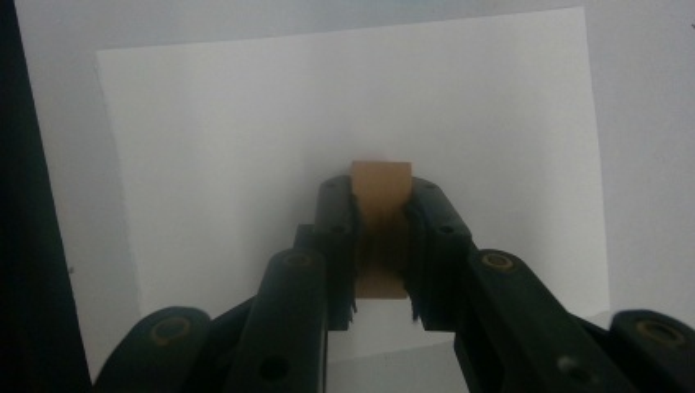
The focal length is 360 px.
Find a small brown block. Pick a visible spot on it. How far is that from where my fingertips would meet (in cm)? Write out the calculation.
Where the fingertips would meet: pixel (375, 217), depth ≈ 11.2 cm
Small brown block: pixel (382, 179), depth ≈ 8.9 cm
Forward = object depth − fingertip depth = 8.9 − 11.2 = -2.3 cm
Right of the fingertips ≈ 0.0 cm
Down from the fingertips ≈ -1.1 cm
Straight-line distance = √(forward² + right² + down²) = √((-2.3)² + 0.0² + (-1.1)²) = 2.5 cm
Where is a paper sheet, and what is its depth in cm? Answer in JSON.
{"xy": [246, 118], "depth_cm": 10.6}
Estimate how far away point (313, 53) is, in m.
0.107
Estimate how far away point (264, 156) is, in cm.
10.7
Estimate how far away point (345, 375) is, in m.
0.115
